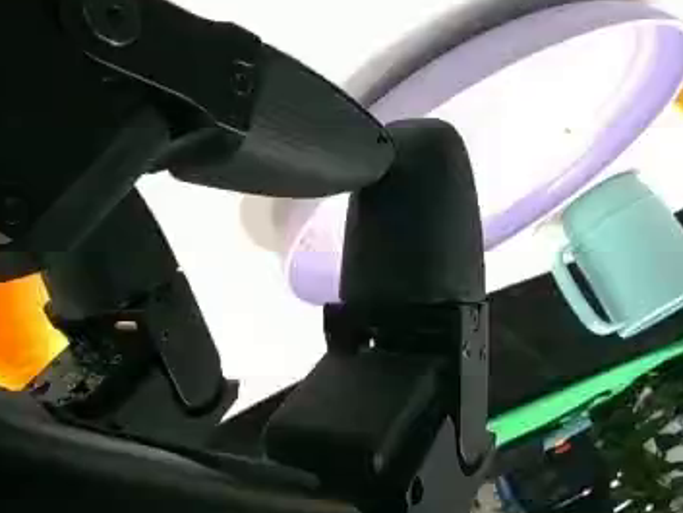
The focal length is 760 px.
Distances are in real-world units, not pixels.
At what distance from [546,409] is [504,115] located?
75.7 cm

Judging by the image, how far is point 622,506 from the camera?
3806mm

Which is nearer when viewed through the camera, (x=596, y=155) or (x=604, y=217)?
(x=596, y=155)

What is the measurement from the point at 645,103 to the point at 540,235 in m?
0.209

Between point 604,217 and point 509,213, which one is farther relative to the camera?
point 604,217

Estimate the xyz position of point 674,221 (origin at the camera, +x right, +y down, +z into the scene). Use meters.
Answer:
(0.225, -0.024, 0.506)

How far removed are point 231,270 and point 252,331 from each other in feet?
0.321

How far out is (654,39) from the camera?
30.4cm

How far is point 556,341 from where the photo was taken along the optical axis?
38.66 inches

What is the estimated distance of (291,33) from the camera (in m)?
0.219

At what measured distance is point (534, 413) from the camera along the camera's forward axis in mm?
998

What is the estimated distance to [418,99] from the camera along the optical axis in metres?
0.246

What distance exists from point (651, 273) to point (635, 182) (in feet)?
0.218

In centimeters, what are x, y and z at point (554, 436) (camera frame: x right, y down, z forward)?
(43.0, 36.4, 149.0)

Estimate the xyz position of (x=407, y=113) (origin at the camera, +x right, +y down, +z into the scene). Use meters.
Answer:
(0.021, -0.046, 0.249)

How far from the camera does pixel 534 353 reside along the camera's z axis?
3.181 feet

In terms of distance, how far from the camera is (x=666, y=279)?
0.484m

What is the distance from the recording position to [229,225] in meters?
0.312

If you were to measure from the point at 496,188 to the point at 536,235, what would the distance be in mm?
171

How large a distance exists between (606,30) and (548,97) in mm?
92
